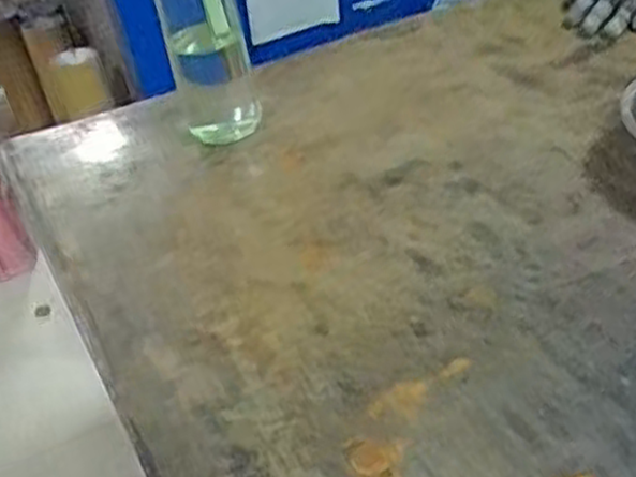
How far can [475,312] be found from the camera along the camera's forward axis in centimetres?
58.4

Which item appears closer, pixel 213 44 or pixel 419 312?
pixel 419 312

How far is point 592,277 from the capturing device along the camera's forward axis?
60.3cm

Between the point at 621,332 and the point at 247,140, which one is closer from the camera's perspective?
the point at 621,332

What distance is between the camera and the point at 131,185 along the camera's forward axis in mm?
804

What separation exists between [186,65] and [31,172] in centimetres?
18.1

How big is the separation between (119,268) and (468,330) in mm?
282

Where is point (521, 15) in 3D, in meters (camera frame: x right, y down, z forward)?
(0.231, -0.254, 0.964)

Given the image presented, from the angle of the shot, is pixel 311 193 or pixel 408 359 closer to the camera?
pixel 408 359

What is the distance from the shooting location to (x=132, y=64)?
2214 millimetres

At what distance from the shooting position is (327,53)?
0.96 metres

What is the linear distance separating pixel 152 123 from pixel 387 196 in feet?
0.94

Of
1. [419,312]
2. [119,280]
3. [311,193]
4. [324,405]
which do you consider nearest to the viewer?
[324,405]

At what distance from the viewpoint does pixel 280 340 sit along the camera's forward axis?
0.59m

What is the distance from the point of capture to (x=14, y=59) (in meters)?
2.15

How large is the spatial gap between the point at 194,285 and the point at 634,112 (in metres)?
0.37

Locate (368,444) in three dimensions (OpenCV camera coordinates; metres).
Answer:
(0.030, 0.121, 0.503)

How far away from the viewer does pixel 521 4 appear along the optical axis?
1.00 m

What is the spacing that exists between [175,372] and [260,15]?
1.34 meters

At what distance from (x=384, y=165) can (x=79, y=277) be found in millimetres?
267

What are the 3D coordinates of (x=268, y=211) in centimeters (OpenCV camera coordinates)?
(-4.1, -2.2, 73.0)

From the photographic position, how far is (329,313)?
23.92 inches

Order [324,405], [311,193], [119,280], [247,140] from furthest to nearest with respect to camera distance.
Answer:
[247,140] > [311,193] > [119,280] > [324,405]
